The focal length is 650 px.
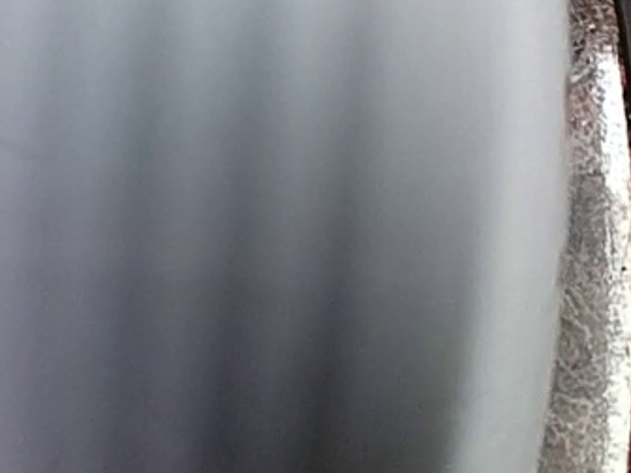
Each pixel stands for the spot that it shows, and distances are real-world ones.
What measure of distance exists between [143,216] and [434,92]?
0.94 inches

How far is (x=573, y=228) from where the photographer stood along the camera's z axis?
191 millimetres

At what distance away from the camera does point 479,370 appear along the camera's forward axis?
2.08 inches

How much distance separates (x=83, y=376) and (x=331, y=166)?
0.085 feet

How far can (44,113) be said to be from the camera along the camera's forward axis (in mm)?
45

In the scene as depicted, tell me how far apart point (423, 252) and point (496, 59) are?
0.02 meters

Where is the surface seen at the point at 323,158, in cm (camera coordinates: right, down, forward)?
(0.1, -0.6, 4.7)

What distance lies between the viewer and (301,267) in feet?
0.16

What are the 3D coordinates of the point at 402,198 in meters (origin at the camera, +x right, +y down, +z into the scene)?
(0.007, -0.003, 0.049)

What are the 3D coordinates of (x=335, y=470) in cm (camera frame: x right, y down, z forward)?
(0.2, 2.0, 5.3)

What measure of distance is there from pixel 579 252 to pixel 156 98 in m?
0.17

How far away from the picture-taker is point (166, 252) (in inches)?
1.87

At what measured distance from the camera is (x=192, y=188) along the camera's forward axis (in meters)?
0.05

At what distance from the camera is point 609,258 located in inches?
7.37

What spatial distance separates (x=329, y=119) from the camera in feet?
0.15

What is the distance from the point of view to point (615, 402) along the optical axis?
0.589 ft

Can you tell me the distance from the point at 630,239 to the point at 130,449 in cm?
17.8
